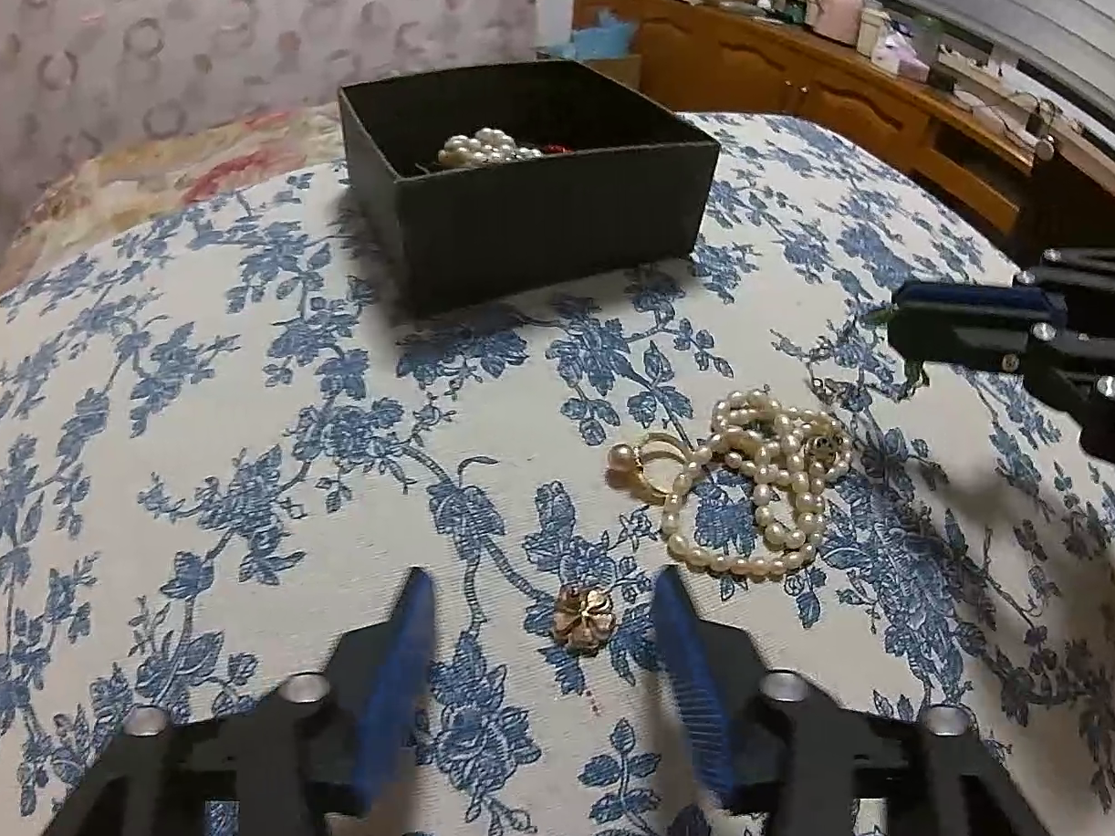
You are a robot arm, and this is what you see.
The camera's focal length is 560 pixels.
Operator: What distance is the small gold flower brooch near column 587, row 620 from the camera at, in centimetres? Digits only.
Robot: 13.1
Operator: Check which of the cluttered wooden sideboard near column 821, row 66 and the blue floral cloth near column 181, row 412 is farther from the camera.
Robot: cluttered wooden sideboard
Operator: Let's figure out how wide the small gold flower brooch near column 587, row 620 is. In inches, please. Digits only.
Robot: 0.6
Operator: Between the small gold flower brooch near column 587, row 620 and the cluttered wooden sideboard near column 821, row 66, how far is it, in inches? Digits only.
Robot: 61.6
